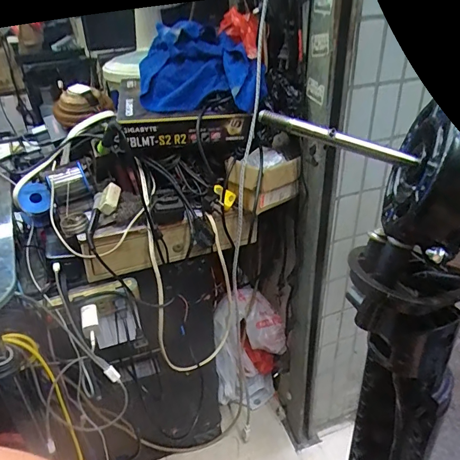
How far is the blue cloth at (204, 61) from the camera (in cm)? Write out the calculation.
Endpoints: (139, 67), (256, 67)
Physical size ≈ 19.3 cm
Size in the image = 256 - 139 = 117 px
Focal length ≈ 410 px
Depth = focal length * physical size / size in the image = 410 * 19.3 / 117 = 67.6 cm
